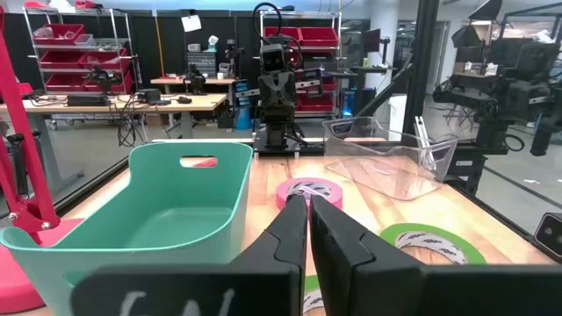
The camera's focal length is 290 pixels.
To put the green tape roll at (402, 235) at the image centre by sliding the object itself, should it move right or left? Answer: left
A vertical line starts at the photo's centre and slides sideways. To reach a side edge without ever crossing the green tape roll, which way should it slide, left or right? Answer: left
